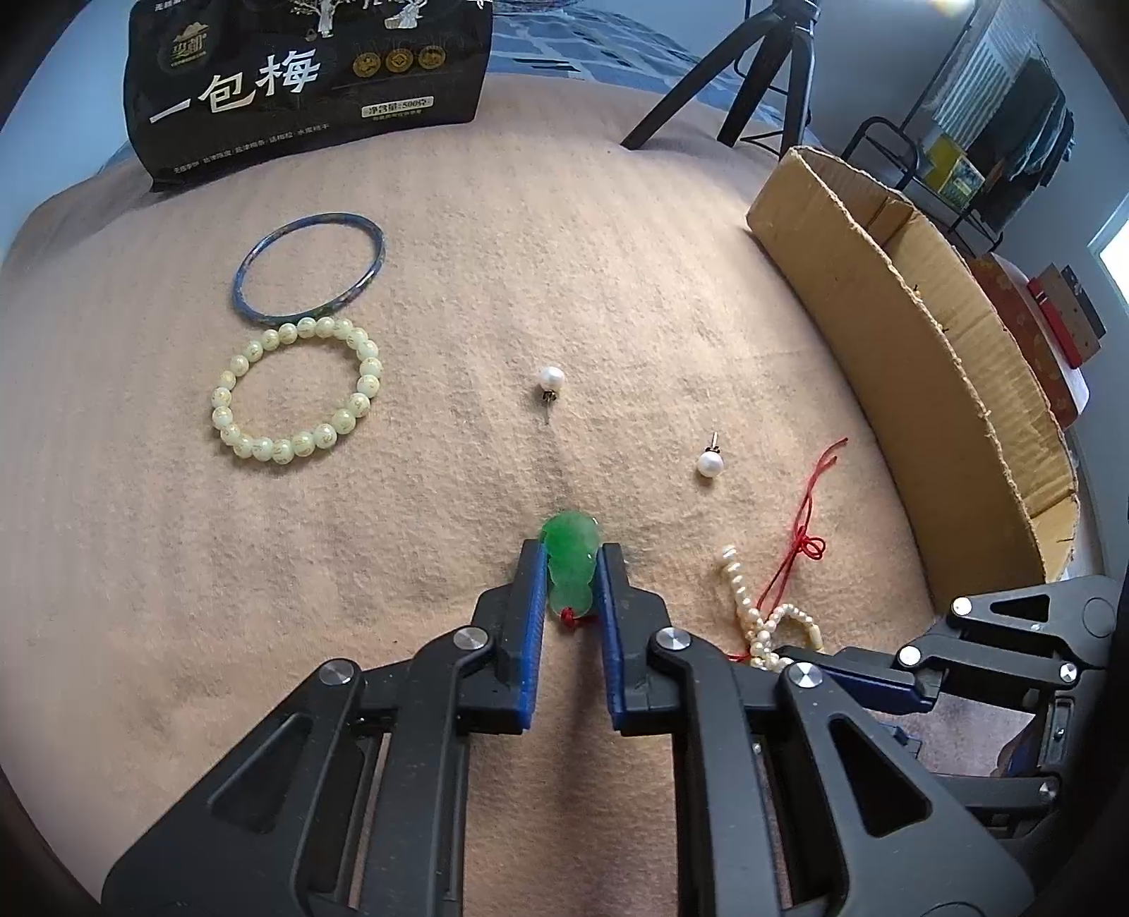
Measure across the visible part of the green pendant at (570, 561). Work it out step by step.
Physical size ≈ 2.8 cm
Opposite edges: (570, 511), (570, 608)
Apparent size = 608 − 511 = 97 px
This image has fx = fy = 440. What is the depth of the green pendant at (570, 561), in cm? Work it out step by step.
Distance from the camera = focal length × physical size / apparent size = 440 × 2.8 / 97 = 12.7 cm
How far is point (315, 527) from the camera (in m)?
0.109
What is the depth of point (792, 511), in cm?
14.5
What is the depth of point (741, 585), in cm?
12.6
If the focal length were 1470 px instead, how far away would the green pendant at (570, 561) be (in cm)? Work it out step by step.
Distance from the camera = focal length × physical size / apparent size = 1470 × 2.8 / 97 = 42.4 cm
